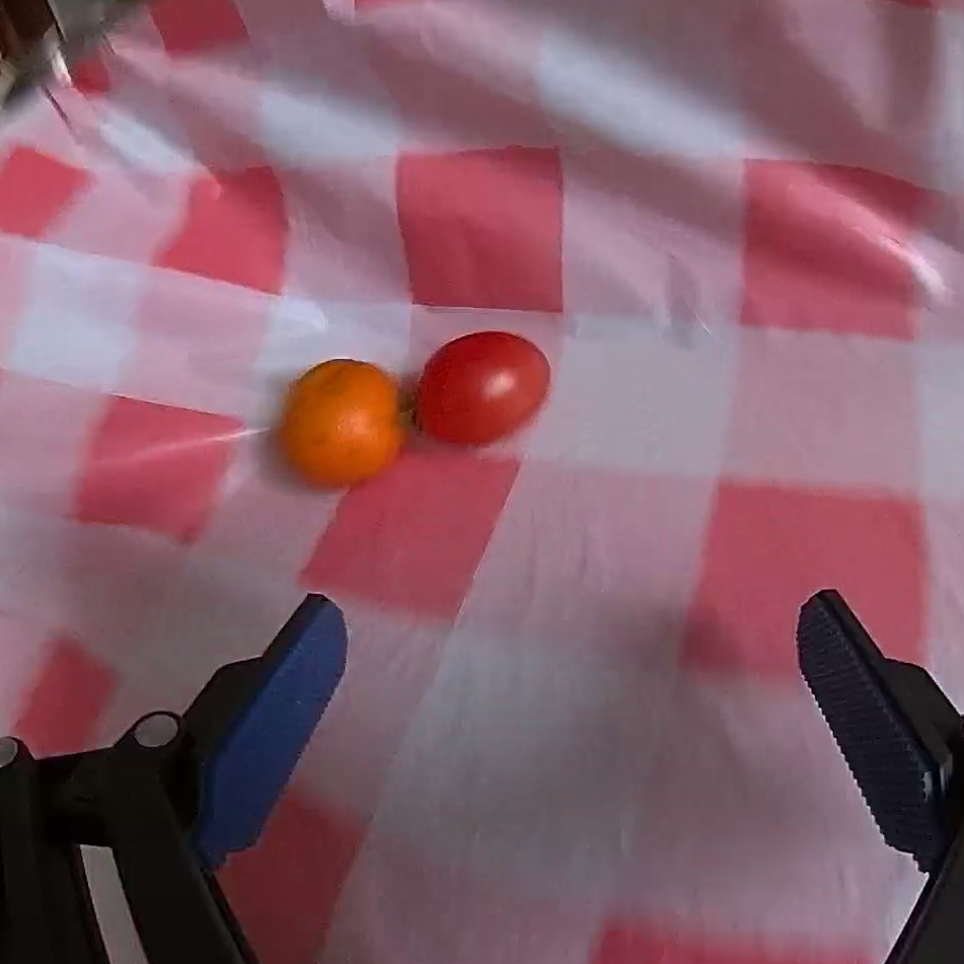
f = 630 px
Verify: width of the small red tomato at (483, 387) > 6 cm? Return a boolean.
false

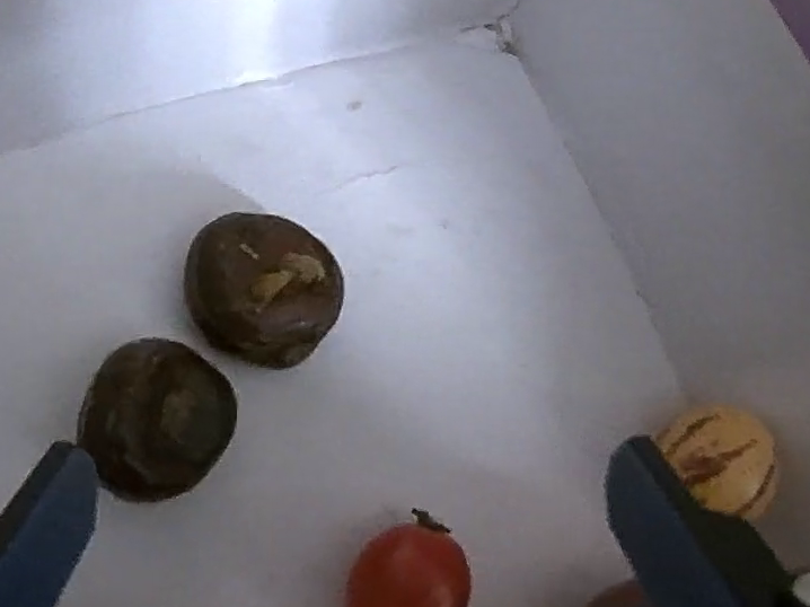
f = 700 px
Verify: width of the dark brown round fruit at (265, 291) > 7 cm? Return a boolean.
false

